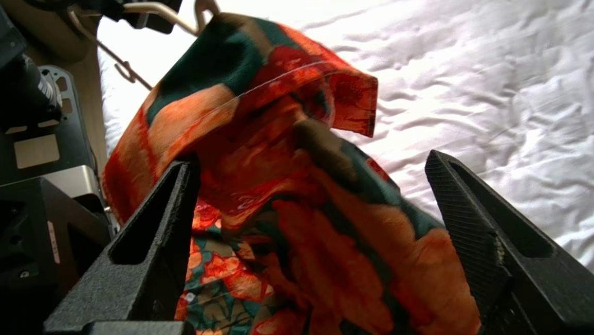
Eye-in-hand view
Question: Judging from the image, how far is the surface at x=206, y=215 from the surface at x=447, y=138? Tell me briefly.
Answer: I'd say 0.429 meters.

Question: Estimate how far from the lens the surface at x=206, y=215 is. Tell me briefly.
Answer: I'd estimate 0.526 meters.

Question: Find which of the surface at x=485, y=27 and the surface at x=579, y=224 lies farther from the camera. Tell me briefly.
Answer: The surface at x=485, y=27.

Question: How far is the surface at x=485, y=27 from the surface at x=534, y=54? Tell me briefly.
Answer: It's about 0.101 meters.

Question: Say how far the surface at x=445, y=115 is from the surface at x=579, y=224. Tell me briefly.
Answer: It comes to 0.267 meters.

Question: From this vantage point, how far off is the surface at x=447, y=138? Tell me briefly.
Answer: The camera is 0.579 meters from the surface at x=447, y=138.

Question: Out of the surface at x=80, y=195 and the surface at x=534, y=54, which is closer in? Tell me briefly.
Answer: Going with the surface at x=80, y=195.

